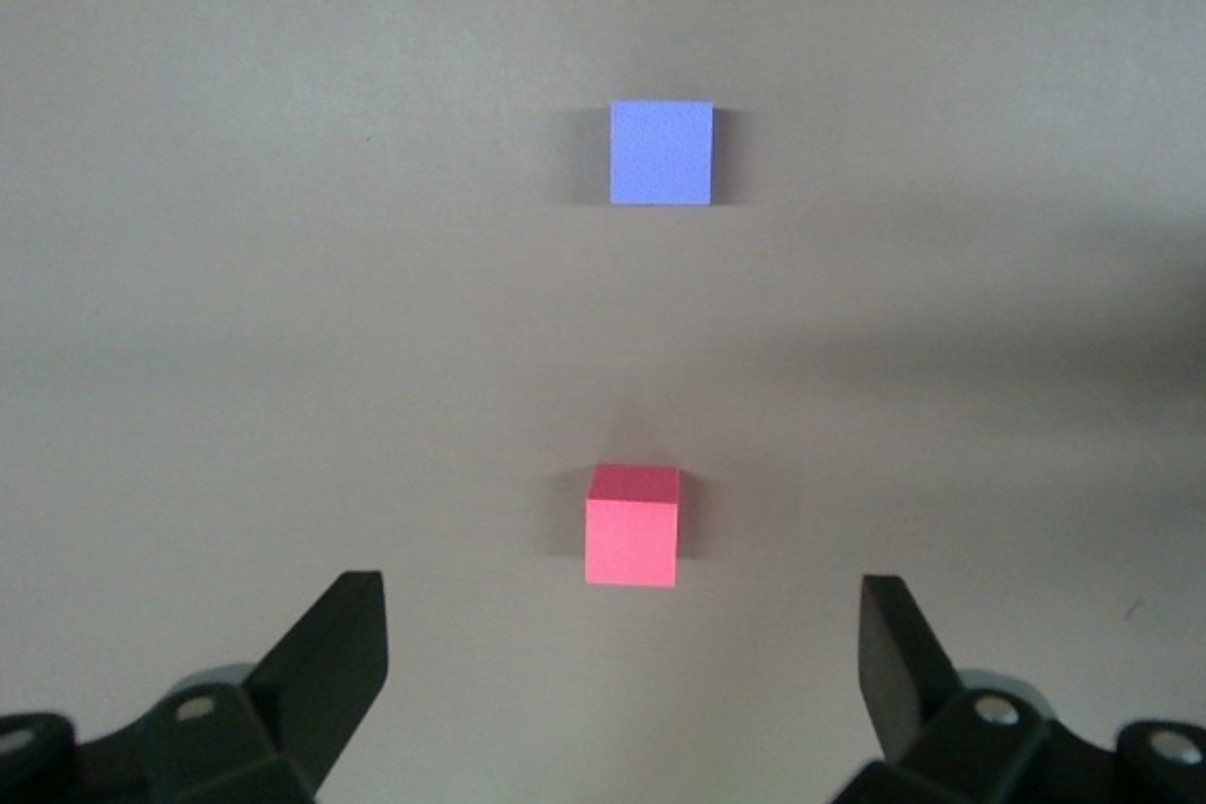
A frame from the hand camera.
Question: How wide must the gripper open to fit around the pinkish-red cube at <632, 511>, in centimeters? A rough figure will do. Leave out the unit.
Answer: 6

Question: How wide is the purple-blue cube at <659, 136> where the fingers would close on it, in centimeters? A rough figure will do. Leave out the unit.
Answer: 6

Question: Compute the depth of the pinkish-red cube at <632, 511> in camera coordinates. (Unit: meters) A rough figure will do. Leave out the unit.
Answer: 0.54

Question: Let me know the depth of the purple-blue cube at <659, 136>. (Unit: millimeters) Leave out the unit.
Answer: 480

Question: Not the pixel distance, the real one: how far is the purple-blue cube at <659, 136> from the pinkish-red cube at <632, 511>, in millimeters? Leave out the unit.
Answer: 244

